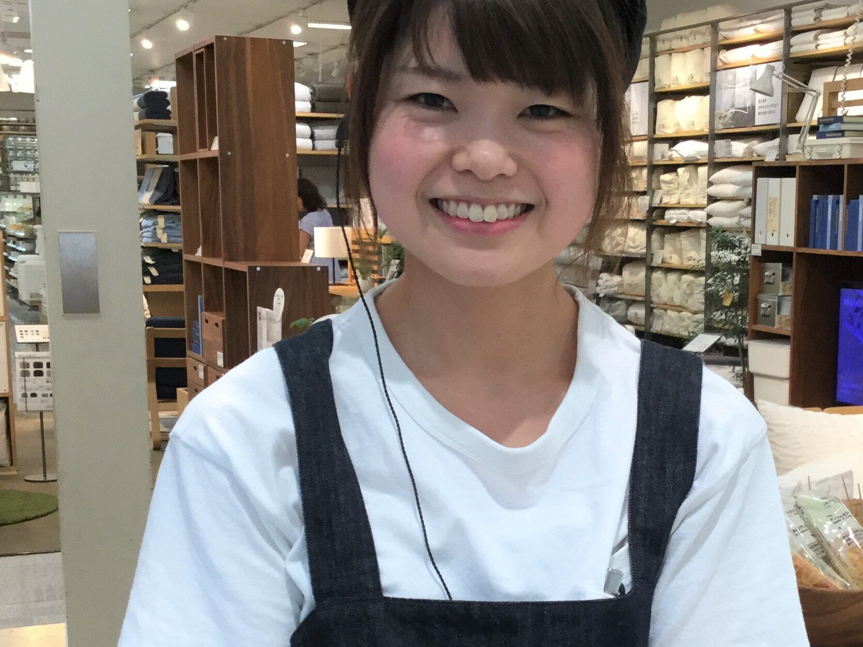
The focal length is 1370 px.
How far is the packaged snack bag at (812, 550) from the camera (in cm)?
214.6
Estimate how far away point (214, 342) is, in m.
6.543
